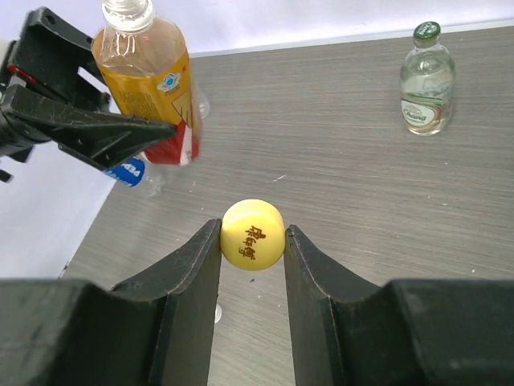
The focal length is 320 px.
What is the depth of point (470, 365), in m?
0.029
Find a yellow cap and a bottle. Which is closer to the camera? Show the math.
Yellow cap: pixel (252, 239), depth ≈ 13.3 cm
Bottle: pixel (427, 72), depth ≈ 38.2 cm
Comparison: 13.3 < 38.2
Closer: yellow cap
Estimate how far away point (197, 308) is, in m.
0.090
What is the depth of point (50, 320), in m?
0.033
